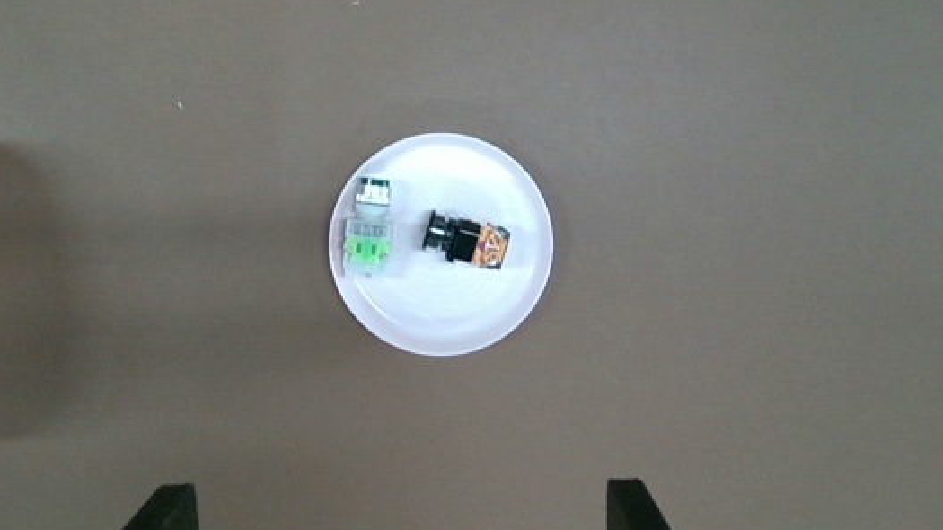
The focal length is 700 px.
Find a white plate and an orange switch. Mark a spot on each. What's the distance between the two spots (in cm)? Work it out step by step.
White plate: pixel (444, 320), depth ≈ 59.5 cm
Orange switch: pixel (464, 243), depth ≈ 56.8 cm
Gap in the image plane ≈ 6.8 cm
Depth gap = 59.5 - 56.8 = 2.7 cm
Straight-line distance = sqrt(gap in the image plane^2 + depth gap^2) = sqrt(6.8^2 + 2.7^2) = 7.3 cm
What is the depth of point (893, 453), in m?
0.62
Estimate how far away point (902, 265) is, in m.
0.60
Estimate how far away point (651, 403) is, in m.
0.61
